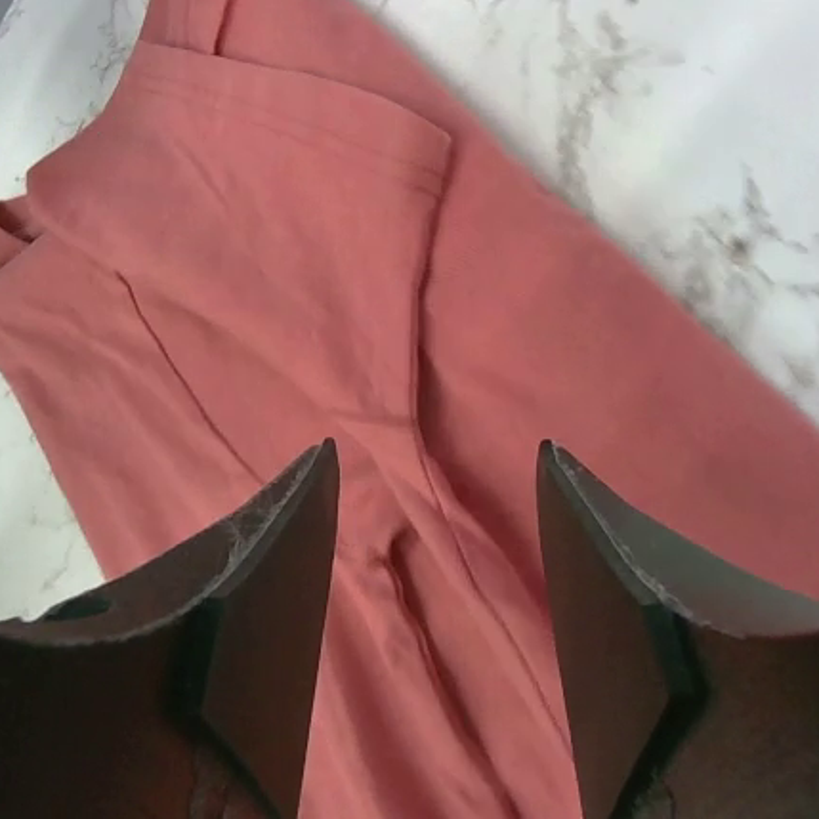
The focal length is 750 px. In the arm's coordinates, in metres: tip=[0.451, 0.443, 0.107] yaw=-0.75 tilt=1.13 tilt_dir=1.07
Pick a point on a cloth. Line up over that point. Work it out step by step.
Cloth: pixel (285, 251)
Spot straight below the gripper: (568, 481)
Offset right in the picture ≈ -0.102 m
Offset up in the picture ≈ 0.088 m
Picture right, in the arm's axes = (cos(yaw), sin(yaw)) = (cos(-0.75), sin(-0.75)) = (0.732, -0.682)
Picture up, in the arm's axes = (-sin(yaw), cos(yaw)) = (0.682, 0.732)
Move = offset right × picture right + offset up × picture up = -0.102 × (0.732, -0.682) + 0.088 × (0.682, 0.732) = (-0.015, 0.134) m
Goal = tip + move = (0.451, 0.443) + (-0.015, 0.134) = (0.436, 0.577) m
Distance to move = √((-0.015)² + 0.134²) = 0.135 m
Already lined up (within 0.02 m)? 0.135 ≥ 0.02, so no
